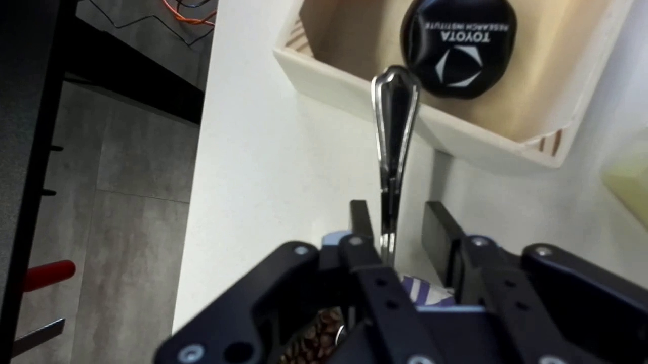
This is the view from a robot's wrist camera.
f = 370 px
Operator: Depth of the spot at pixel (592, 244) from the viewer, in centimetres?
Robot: 21.0
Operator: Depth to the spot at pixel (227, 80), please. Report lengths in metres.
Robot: 0.229
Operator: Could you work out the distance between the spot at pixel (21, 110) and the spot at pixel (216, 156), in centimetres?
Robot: 13.8
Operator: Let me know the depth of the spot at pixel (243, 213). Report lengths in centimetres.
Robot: 22.7
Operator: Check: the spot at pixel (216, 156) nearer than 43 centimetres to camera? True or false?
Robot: True
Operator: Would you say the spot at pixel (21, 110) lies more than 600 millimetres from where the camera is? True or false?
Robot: False
